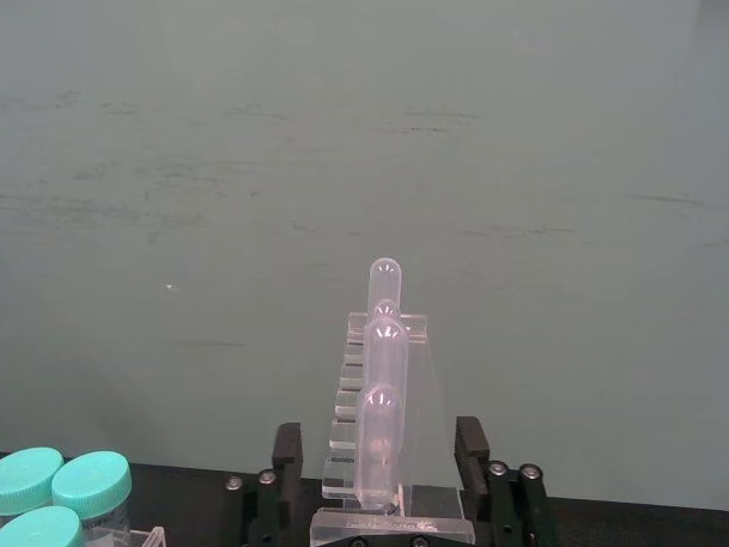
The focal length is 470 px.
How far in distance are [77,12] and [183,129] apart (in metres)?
0.173

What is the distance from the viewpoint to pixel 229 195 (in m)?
0.607

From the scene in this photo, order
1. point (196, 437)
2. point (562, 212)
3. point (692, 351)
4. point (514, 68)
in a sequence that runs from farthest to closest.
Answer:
point (196, 437) > point (692, 351) > point (562, 212) > point (514, 68)

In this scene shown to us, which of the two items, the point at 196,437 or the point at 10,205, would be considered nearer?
the point at 10,205

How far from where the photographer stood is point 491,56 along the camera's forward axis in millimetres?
529

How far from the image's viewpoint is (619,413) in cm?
68.1

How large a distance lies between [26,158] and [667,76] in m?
0.788

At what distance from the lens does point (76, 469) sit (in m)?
0.233

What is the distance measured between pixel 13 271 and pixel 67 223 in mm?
120

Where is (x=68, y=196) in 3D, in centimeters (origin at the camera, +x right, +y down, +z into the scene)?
(-39.6, -10.3, 62.2)

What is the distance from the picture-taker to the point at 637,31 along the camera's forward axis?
0.513m

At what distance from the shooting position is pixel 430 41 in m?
0.528

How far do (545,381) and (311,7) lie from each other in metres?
0.569

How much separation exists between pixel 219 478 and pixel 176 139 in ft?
1.335

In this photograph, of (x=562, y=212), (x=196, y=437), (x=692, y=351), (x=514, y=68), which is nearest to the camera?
(x=514, y=68)

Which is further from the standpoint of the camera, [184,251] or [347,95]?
[184,251]

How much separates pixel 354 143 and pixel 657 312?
453mm

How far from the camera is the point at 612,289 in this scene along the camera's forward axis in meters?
0.613

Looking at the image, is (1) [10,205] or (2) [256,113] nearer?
(2) [256,113]

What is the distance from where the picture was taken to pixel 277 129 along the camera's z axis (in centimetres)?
57.3

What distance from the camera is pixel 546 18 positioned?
0.514 meters

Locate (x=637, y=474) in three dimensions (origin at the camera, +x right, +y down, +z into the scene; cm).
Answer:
(41.9, 30.9, 72.0)

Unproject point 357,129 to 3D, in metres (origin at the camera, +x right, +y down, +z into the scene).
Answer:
(-0.009, -0.172, 0.566)
